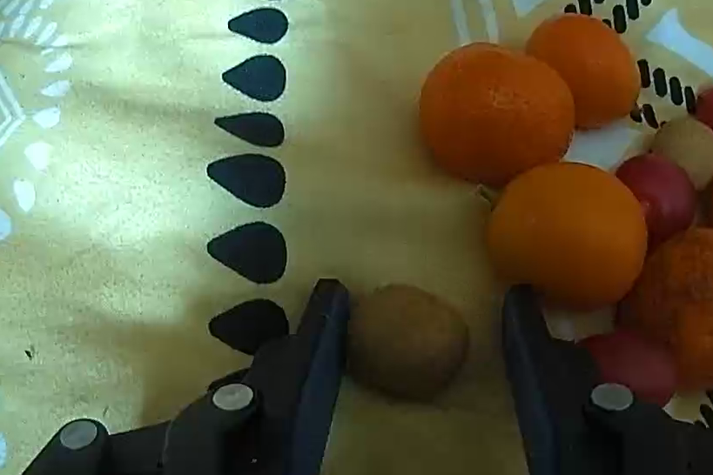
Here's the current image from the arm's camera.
Prompt: A horizontal scan of the image sees the red tomato at (635, 362) before the rough brown fruit at (408, 342). At which edge, left or right, does the scan finish?
Response: Left

Prompt: Which side of the red tomato at (635, 362) would you tap to send it toward the middle of the picture, left or right?
Response: Right

